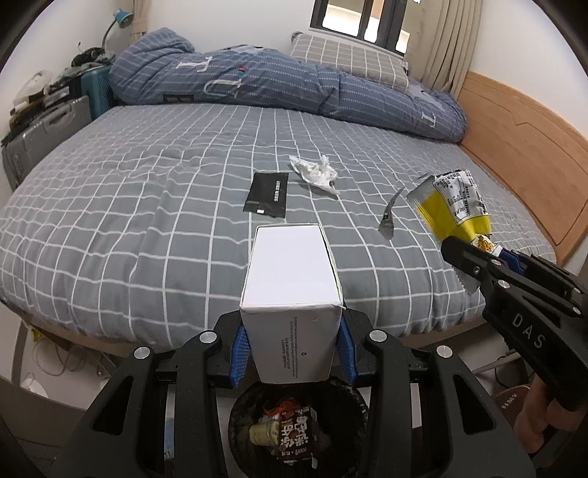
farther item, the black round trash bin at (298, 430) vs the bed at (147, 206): black round trash bin
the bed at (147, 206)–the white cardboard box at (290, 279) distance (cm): 28.5
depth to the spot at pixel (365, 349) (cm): 7.2
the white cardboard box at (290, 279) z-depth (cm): 9.4
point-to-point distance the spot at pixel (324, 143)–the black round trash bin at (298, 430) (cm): 74.0
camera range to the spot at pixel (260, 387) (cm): 36.6
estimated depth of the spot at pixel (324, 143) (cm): 56.5
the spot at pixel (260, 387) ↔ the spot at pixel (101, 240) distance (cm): 37.0
